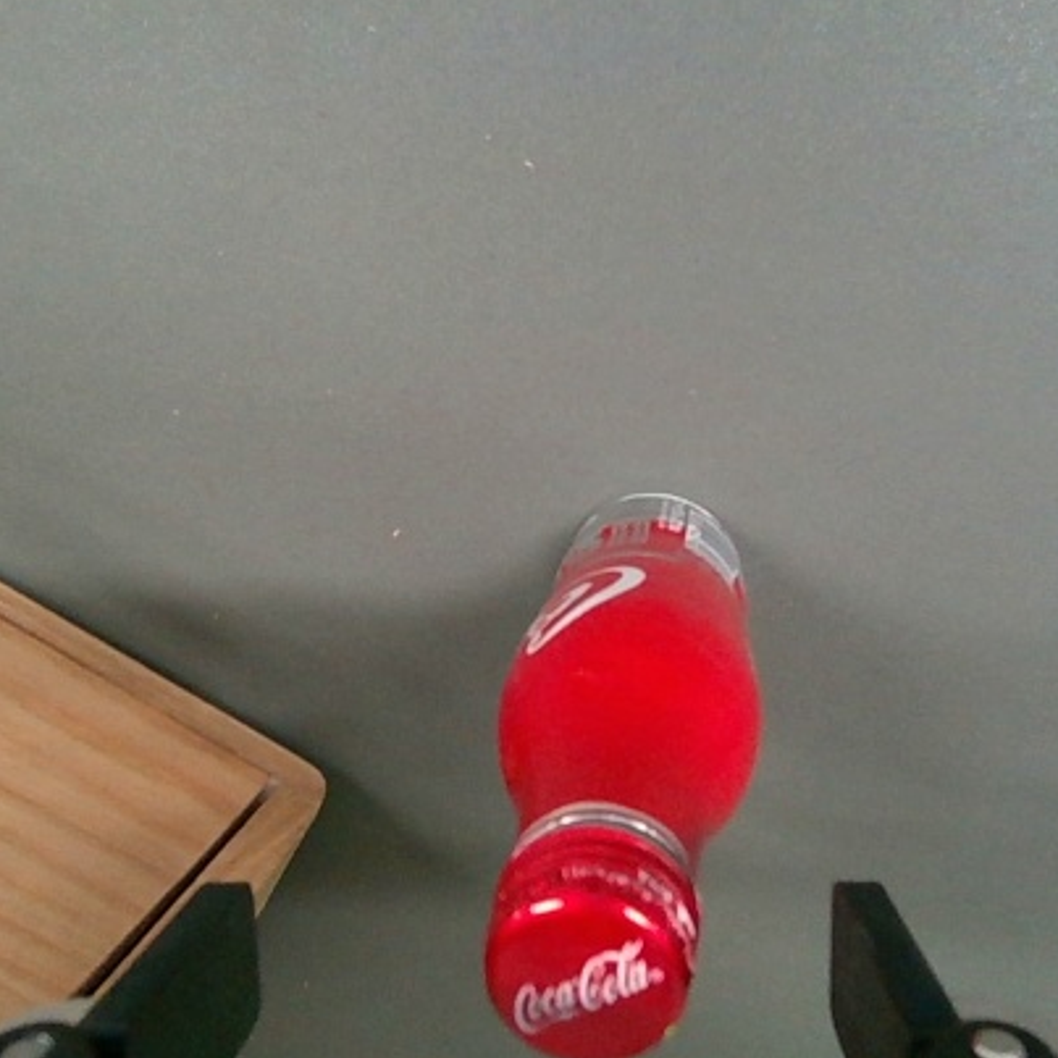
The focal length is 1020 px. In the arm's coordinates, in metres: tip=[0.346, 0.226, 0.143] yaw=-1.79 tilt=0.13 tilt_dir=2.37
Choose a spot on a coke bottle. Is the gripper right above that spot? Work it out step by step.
Coke bottle: pixel (631, 686)
Spot straight below the gripper: (531, 905)
Gap right in the picture ≈ 0.014 m
Gap up in the picture ≈ 0.024 m
Picture right, in the arm's axes = (cos(yaw), sin(yaw)) = (cos(-1.79), sin(-1.79)) = (-0.217, -0.976)
Picture up, in the arm's axes = (-sin(yaw), cos(yaw)) = (0.976, -0.217)
Move = gap right * picture right + gap up * picture up = 0.014 * (-0.217, -0.976) + 0.024 * (0.976, -0.217) = (0.020, -0.019) m
New position = tip + move = (0.346, 0.226) + (0.020, -0.019) = (0.366, 0.207) m
Distance to move = sqrt(0.020^2 + (-0.019)^2) = 0.028 m
Lined up (within 0.02 m)? 0.028 >= 0.02, so no
